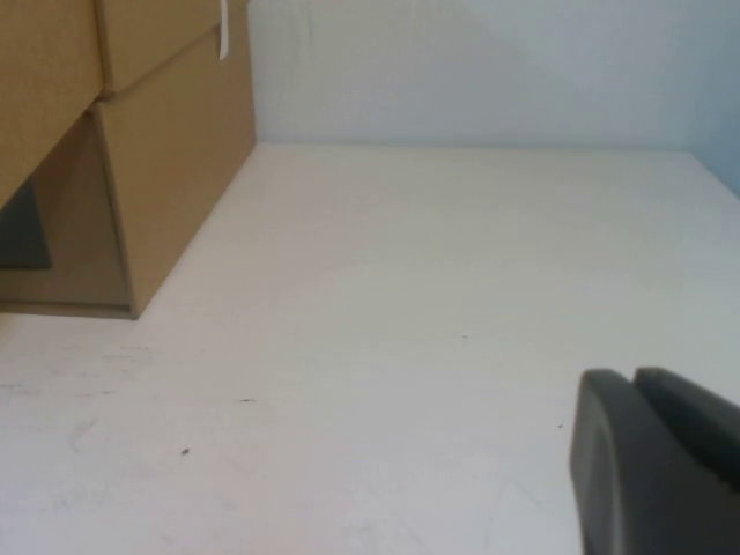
[INFO] camera depth of the point at x=599, y=412 (centimetres): 10.4
[INFO] the point at x=605, y=508 camera range (centimetres): 10.0
[INFO] the point at x=605, y=276 camera distance (centimetres): 50.6
[INFO] the point at x=731, y=250 depth from viewpoint (centimetres): 54.0
[INFO] the point at x=493, y=353 camera depth (centimetres): 42.4
[INFO] the point at x=97, y=21 distance from lens (centimetres): 38.8
